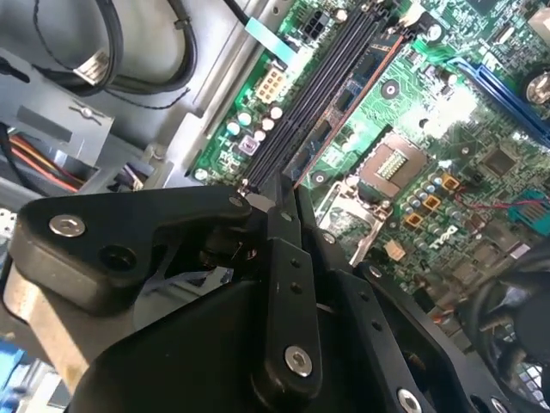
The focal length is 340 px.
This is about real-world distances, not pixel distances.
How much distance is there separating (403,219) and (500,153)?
0.083m

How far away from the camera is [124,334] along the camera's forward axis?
0.066 metres

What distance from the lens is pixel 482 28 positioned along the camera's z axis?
20.4cm

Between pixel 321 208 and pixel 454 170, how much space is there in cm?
10.2

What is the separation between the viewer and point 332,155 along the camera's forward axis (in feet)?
0.787

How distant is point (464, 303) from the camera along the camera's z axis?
251mm

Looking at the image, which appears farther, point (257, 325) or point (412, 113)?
point (412, 113)

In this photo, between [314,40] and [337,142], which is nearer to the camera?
[314,40]

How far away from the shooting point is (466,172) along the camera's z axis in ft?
0.828

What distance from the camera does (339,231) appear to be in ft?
0.896

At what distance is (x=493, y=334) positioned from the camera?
224mm

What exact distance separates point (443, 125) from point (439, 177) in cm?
4.0

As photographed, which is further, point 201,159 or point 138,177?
point 201,159

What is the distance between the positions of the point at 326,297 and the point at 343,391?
0.031 m

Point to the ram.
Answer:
(344, 120)

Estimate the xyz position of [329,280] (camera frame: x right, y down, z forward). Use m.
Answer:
(0.016, 0.022, 0.098)

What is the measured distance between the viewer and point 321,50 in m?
0.202

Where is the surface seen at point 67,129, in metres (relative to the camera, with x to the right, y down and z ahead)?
(-0.110, -0.041, 0.179)
